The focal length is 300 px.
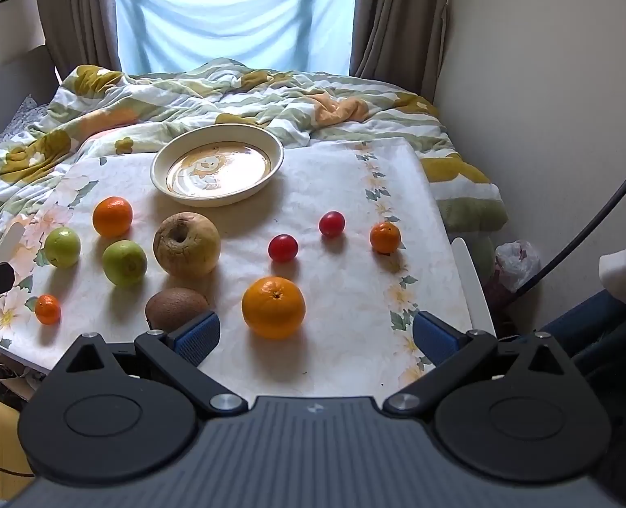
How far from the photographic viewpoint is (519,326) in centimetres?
73.0

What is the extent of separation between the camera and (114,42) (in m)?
1.012

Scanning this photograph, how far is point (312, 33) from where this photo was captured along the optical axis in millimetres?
1255

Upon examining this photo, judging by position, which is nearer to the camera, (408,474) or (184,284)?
(408,474)

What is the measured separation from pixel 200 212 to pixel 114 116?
0.793 meters

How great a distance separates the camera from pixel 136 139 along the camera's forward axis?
743 millimetres

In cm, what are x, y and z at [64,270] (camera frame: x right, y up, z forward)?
(-32.3, -2.5, 29.5)

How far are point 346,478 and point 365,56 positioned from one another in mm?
1570

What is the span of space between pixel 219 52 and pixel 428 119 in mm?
1123

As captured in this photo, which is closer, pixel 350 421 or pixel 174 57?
pixel 350 421

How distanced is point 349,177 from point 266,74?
99.4 cm

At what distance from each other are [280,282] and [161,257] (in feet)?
0.400

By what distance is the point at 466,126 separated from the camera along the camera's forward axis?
101.8 centimetres

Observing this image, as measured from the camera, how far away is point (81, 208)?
14.36 inches

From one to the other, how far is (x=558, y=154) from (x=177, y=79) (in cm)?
132.1

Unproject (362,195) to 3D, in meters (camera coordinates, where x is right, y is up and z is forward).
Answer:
(0.069, 0.081, 0.415)

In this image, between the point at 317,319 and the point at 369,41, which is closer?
the point at 317,319

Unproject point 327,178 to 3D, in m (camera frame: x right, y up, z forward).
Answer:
(0.020, 0.109, 0.433)

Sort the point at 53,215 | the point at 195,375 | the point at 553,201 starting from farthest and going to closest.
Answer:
the point at 553,201 → the point at 53,215 → the point at 195,375

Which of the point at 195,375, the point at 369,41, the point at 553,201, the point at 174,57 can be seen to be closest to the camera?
the point at 195,375

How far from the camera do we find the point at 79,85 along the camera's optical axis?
80.4cm

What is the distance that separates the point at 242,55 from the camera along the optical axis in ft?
4.285

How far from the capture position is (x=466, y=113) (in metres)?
0.997
